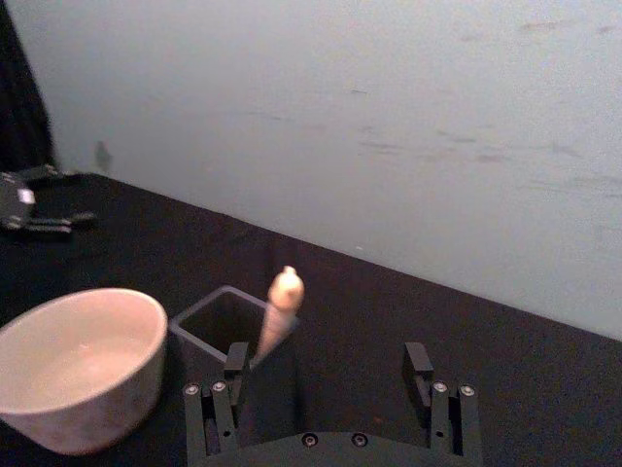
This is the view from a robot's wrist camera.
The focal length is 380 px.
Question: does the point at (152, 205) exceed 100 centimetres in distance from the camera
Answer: No

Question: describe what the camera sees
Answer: A pale bowl and a dark square container with a light-coloured knobbed stick in it sit on a black surface by a pale wall, with black gripper jaws in front.

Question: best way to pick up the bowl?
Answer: pinch it by the rim

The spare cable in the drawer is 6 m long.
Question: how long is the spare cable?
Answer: 6 m

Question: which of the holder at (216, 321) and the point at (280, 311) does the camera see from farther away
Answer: The holder

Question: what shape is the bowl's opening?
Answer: round

